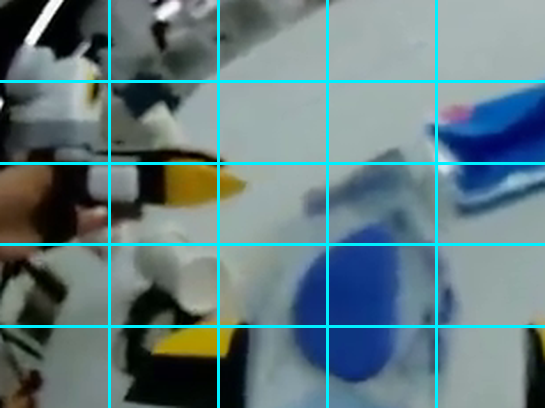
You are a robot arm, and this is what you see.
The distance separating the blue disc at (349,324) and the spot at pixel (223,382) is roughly 147mm.
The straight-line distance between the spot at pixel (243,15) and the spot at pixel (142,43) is 3285mm.
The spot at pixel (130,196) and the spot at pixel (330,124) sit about 282mm from each other.
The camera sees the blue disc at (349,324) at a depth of 218mm.
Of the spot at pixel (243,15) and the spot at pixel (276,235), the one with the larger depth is the spot at pixel (243,15).
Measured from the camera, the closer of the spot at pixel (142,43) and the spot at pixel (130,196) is the spot at pixel (130,196).
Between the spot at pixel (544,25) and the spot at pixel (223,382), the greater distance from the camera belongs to the spot at pixel (544,25).
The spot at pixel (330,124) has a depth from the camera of 438mm.
